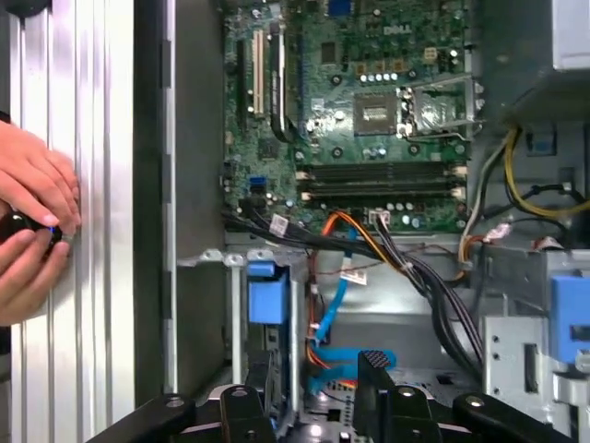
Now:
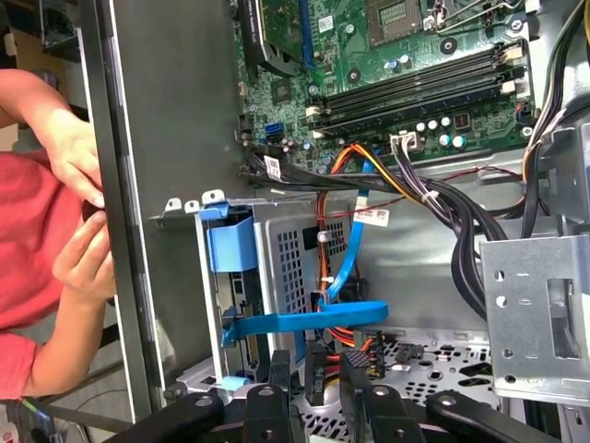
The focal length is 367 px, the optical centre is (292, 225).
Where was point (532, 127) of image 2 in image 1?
[465, 222]
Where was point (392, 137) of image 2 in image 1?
[370, 212]
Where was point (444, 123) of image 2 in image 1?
[408, 207]
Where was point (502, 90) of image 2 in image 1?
[453, 194]
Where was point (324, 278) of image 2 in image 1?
[311, 325]
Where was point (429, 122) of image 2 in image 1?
[396, 204]
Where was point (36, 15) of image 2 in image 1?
out of view
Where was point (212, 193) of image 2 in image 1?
[259, 251]
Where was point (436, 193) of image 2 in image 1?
[411, 264]
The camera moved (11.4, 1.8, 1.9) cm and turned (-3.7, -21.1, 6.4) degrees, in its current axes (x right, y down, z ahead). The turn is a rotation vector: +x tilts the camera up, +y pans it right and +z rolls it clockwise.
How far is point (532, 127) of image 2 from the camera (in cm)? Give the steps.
Match in image 1: (465, 222)
Lens distortion: small
With the camera's turn undone = (465, 222) rotated by (3.7, 21.1, -6.4) degrees = (674, 159)
Parallax in x = 674 - 532 = 142 px
Pixels from centre = 674 - 292 = 382 px
Depth = (focal length * move right - pixels from centre * move ahead) / parallax = (367 * 11.4 - 382 * 1.9) / 142 = (4183.8 - 725.8) / 142 = 3458 / 142 = 24.4 cm
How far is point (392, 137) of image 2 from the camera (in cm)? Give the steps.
Match in image 1: (370, 212)
Lens distortion: small
With the camera's turn undone = (370, 212) rotated by (3.7, 21.1, -6.4) degrees = (528, 165)
Parallax in x = 528 - 392 = 136 px
Pixels from centre = 528 - 292 = 236 px
Depth = (focal length * move right - pixels from centre * move ahead) / parallax = (367 * 11.4 - 236 * 1.9) / 136 = (4183.8 - 448.4) / 136 = 3735.4 / 136 = 27.5 cm
